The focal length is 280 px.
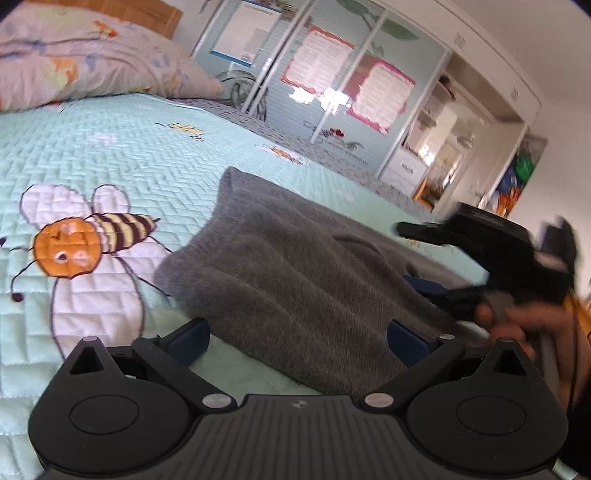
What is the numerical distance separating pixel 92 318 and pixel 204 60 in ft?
8.72

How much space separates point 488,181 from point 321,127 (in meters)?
1.86

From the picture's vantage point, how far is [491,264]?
0.679ft

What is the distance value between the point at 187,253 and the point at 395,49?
8.792ft

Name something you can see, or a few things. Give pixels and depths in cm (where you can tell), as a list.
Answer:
- stitched bee (88, 236): 15.2 cm
- floral pillow (85, 55)
- mint quilted bedspread (110, 155): 27.1 cm
- grey knit garment (295, 266): 22.8 cm

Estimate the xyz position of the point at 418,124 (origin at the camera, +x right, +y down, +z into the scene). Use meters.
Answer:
(1.320, -1.432, 2.626)

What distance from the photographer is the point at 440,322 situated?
272 millimetres

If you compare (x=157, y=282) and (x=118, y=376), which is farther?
(x=157, y=282)

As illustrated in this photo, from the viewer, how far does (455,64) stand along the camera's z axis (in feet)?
6.60

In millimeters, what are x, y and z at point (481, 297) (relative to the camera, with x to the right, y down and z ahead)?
(177, 41, 225)

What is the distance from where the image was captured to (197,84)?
1.05 m

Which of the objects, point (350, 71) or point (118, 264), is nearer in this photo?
point (118, 264)

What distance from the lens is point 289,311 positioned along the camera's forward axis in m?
0.18

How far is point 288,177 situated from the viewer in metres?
0.55

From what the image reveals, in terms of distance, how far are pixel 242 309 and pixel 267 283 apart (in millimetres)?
35

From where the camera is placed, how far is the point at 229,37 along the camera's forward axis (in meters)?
1.84

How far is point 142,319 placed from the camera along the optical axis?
0.13 meters
